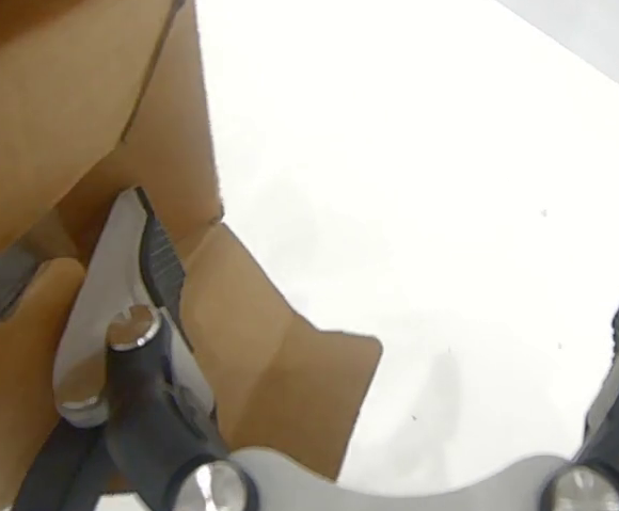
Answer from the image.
How far does pixel (x=132, y=208) lie from the point of view of this shot?
Its depth is about 0.120 m.

How far does pixel (x=552, y=2) lie from the point of view of this shot?
Its depth is about 1.529 m.

How far does pixel (x=469, y=228) lie from the point of view of this shot?
Its depth is about 0.390 m.

How far does pixel (x=441, y=308) lie from the point of view of this shot?
Its depth is about 0.364 m.

How far does pixel (x=159, y=443) lie from the point of view of this shot?
Its depth is about 0.078 m.

How far does pixel (x=413, y=477) lie from the point of view of this shot?
Its depth is about 0.320 m.

Let me check the distance from pixel (x=441, y=308) to pixel (x=552, y=2).
About 1.640 m.

